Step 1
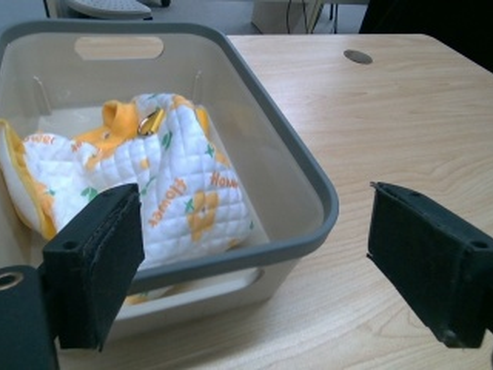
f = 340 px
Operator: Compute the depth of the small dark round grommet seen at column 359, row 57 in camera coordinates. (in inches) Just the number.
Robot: 22.5
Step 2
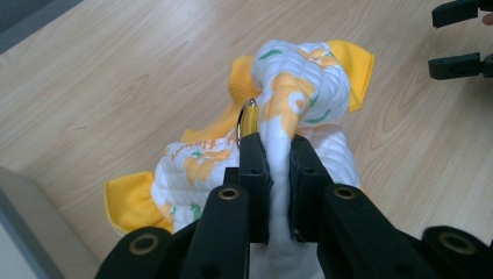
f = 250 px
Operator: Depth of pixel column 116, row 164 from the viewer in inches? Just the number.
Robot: 11.0
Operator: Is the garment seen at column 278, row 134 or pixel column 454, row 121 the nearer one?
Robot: garment seen at column 278, row 134
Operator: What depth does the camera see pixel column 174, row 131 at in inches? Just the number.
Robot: 11.6
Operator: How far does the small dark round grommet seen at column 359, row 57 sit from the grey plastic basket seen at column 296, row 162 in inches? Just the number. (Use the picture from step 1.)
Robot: 16.7
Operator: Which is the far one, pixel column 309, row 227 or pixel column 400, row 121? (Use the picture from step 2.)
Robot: pixel column 400, row 121
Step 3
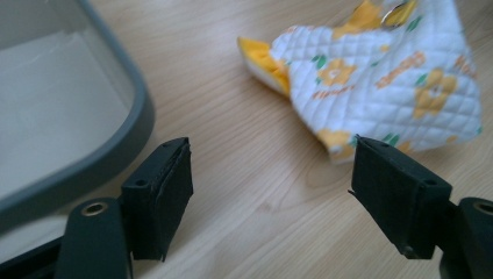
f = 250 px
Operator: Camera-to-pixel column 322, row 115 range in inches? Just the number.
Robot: 6.6
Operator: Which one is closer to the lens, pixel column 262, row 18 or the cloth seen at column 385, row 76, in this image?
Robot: cloth seen at column 385, row 76
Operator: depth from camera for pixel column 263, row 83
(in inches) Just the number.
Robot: 9.5
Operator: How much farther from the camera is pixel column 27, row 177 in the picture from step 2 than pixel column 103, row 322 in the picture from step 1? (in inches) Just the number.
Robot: 8.1
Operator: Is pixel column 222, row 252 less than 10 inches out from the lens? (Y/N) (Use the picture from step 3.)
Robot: Y
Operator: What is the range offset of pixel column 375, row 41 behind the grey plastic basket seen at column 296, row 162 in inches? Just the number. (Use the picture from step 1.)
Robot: 16.0
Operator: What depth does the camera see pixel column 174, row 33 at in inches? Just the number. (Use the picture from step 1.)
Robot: 12.9
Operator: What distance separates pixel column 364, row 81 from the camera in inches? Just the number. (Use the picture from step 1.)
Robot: 20.2
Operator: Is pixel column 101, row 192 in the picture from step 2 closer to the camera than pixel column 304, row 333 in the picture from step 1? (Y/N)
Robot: N
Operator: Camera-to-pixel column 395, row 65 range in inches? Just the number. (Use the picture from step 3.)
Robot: 6.1
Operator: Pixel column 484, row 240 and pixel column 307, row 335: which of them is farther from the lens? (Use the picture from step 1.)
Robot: pixel column 307, row 335
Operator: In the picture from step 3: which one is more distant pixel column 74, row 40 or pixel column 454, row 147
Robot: pixel column 74, row 40
